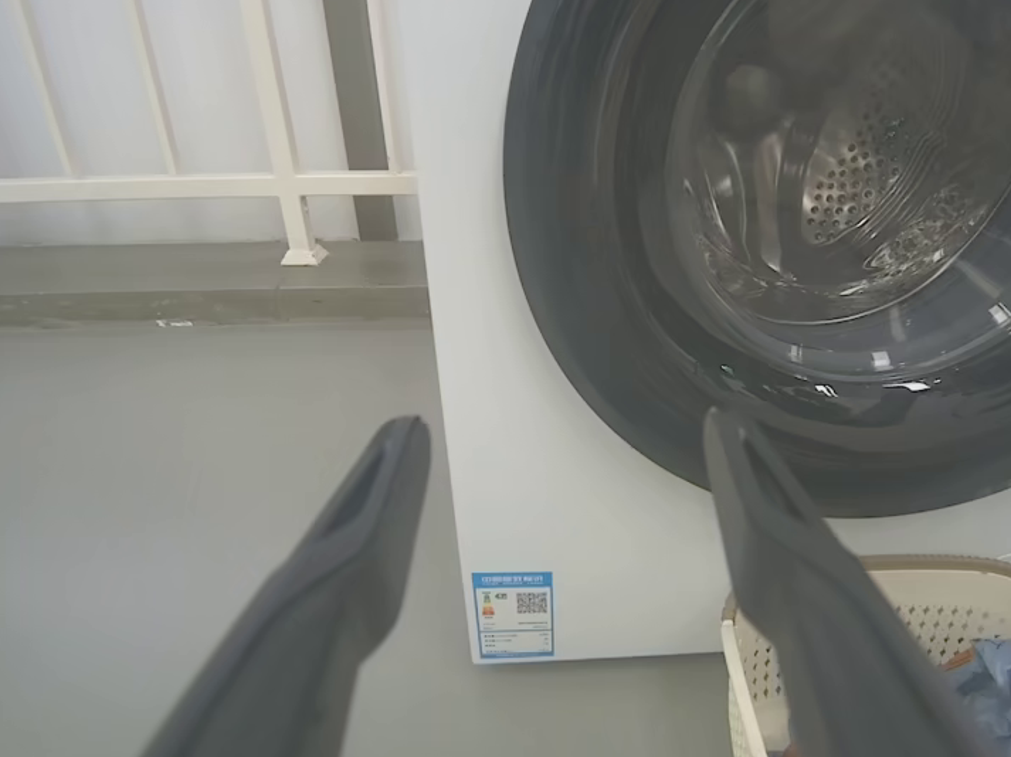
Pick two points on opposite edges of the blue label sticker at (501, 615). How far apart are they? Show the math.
True span ≈ 6.3 cm
Endpoints: (474, 616), (552, 615)
Span in the image = √((552 − 474)² + (616 − 615)²) = 78 px
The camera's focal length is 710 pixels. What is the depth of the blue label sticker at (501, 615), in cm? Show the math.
Depth = focal length × true span / span in the image = 710 × 6.3 / 78 = 57.3 cm
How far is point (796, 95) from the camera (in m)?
0.44
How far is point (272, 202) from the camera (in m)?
1.28
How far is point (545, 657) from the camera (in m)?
0.60
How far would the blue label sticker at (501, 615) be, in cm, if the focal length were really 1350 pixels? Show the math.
Depth = focal length × true span / span in the image = 1350 × 6.3 / 78 = 109.0 cm
